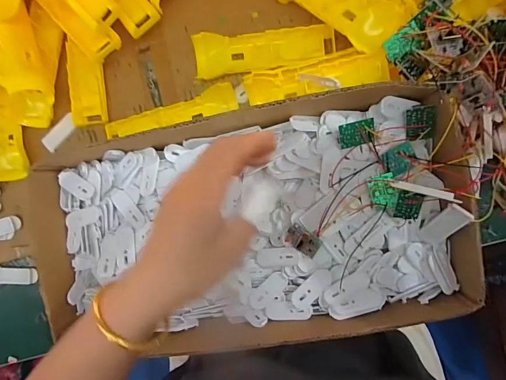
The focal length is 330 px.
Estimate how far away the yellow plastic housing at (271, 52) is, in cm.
39.2
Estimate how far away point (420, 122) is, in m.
0.320
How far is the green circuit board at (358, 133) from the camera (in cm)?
33.1
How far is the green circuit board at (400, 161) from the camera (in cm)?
32.7
